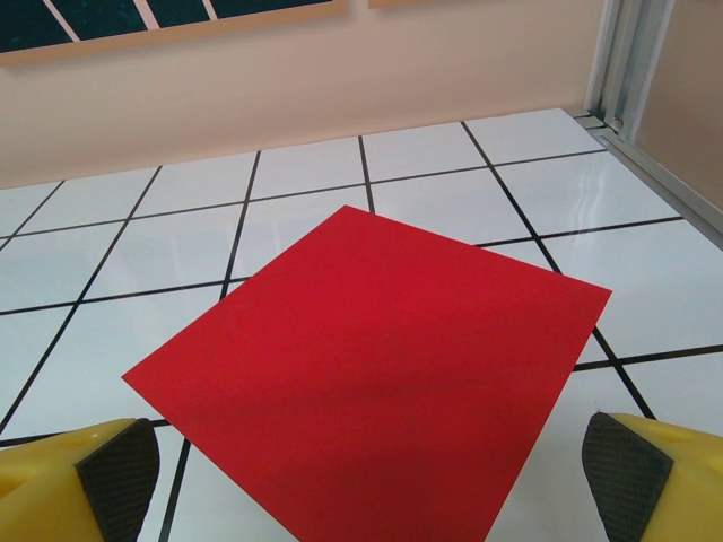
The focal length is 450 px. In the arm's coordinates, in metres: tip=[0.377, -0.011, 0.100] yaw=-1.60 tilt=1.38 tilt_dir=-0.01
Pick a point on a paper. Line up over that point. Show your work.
Paper: pixel (373, 361)
Where the gripper would land: below the image
Offset right in the image ≈ -0.008 m
Offset up in the image ≈ 0.100 m
Image right, in the arm's axes = (cos(yaw), sin(yaw)) = (cos(-1.60), sin(-1.60)) = (-0.029, -1.000)
Image up, in the arm's axes = (-sin(yaw), cos(yaw)) = (1.000, -0.029)
Move = offset right · image right + offset up · image up = -0.008 · (-0.029, -1.000) + 0.100 · (1.000, -0.029) = (0.100, 0.005) m
New position = tip + move = (0.377, -0.011) + (0.100, 0.005) = (0.477, -0.006) m
Distance to move = √(0.100² + 0.005²) = 0.100 m
Lined up before the move (within 0.02 m)? 0.100 ≥ 0.02, so no
